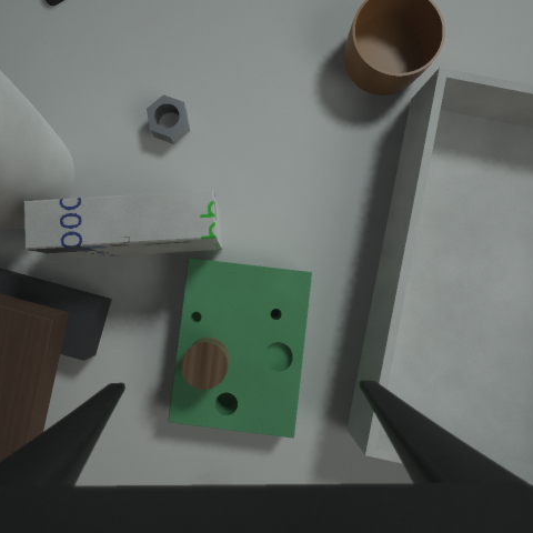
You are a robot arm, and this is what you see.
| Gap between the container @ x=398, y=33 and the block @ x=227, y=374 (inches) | 5 in |
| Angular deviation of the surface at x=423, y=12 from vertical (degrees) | 2 deg |
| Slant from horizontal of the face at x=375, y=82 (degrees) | 87 deg |
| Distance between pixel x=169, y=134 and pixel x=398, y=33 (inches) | 7 in |
